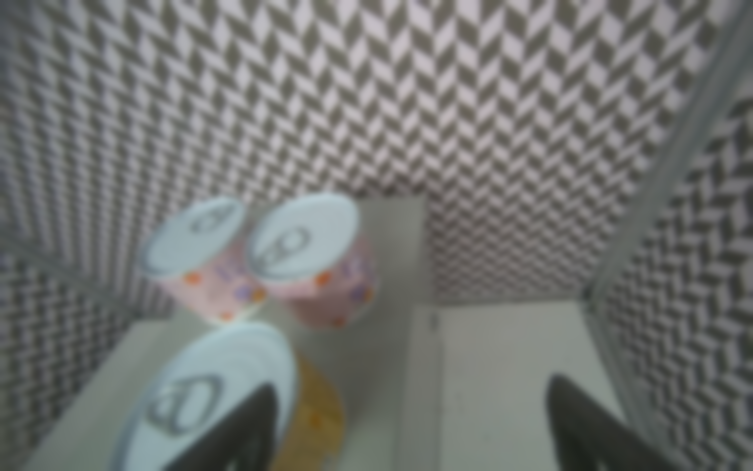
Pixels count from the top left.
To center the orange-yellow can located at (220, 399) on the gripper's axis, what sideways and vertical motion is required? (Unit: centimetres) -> left 7.5 centimeters; down 1.3 centimeters
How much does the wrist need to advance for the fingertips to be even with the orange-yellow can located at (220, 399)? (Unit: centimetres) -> 0.9 centimeters
